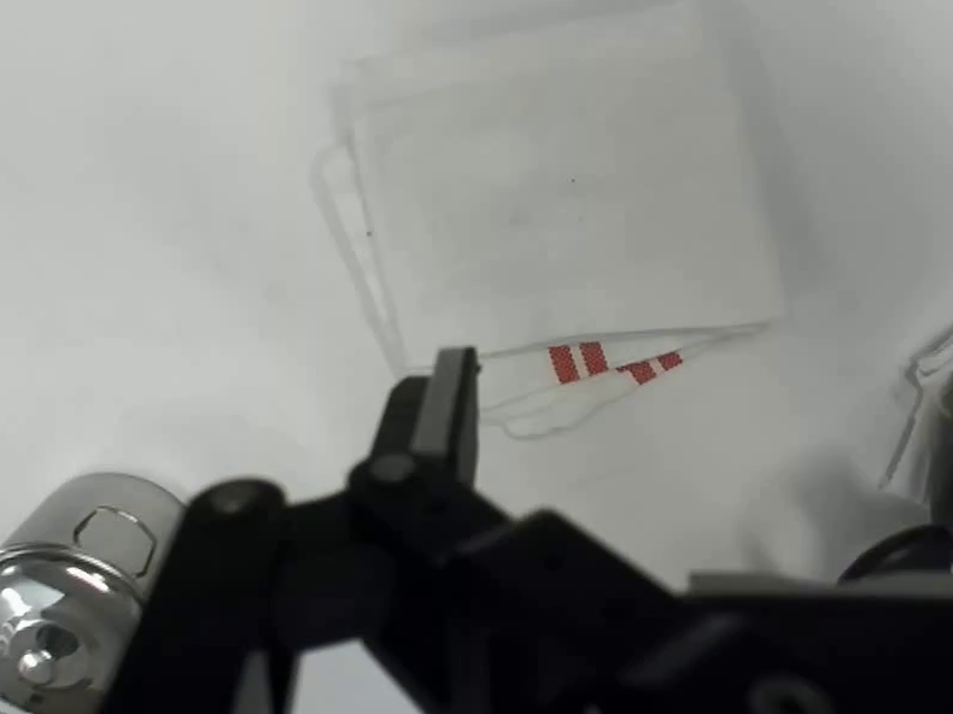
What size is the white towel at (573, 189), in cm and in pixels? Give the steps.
Physical size ≈ 17.1 cm
Opposite edges: (371, 228), (750, 156)
Size in pixels = √((750 − 371)² + (228 − 156)²) = 386 px
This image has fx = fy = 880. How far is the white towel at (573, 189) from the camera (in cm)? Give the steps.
Depth = focal length × physical size / size in pixels = 880 × 17.1 / 386 = 39.0 cm
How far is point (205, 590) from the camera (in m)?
0.09
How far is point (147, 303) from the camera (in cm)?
41.8
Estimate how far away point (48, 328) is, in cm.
42.3
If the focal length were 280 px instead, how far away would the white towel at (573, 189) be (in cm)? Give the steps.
Depth = focal length × physical size / size in pixels = 280 × 17.1 / 386 = 12.4 cm
